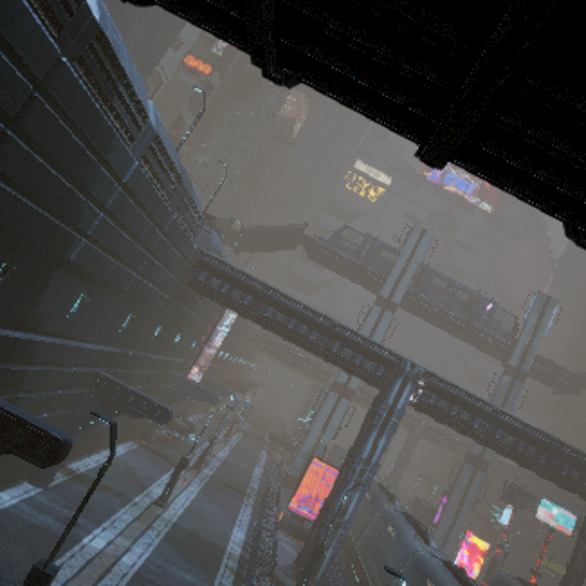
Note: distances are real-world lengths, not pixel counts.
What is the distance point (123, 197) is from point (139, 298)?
7.95 meters

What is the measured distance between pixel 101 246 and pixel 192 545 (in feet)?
50.1

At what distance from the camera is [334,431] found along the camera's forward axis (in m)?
53.3

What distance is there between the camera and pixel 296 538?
37.2m

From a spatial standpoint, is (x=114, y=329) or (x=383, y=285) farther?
(x=383, y=285)

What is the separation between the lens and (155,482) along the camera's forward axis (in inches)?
1357

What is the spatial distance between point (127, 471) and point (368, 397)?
168 feet

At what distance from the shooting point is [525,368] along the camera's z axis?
54.0 metres

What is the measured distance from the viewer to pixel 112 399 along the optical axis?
2568cm

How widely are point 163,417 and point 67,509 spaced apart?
4758 millimetres

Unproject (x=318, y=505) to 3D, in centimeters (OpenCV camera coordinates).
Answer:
(295, 2065, 5904)

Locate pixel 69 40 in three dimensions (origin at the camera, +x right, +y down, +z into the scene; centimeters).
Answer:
(-477, -555, 1279)

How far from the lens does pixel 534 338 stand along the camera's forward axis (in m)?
54.4

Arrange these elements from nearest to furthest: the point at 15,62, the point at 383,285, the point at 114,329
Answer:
1. the point at 15,62
2. the point at 114,329
3. the point at 383,285

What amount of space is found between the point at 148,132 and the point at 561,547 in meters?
58.4

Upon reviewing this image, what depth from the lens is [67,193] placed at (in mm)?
15442

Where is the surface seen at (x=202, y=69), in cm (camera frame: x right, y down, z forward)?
(-961, -2498, 6347)

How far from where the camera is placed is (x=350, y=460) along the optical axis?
1288 inches

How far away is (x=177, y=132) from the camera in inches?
2616

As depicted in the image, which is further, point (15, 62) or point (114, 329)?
point (114, 329)

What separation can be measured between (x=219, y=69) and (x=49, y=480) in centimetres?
5357

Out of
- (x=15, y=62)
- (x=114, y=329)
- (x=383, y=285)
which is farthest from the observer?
(x=383, y=285)
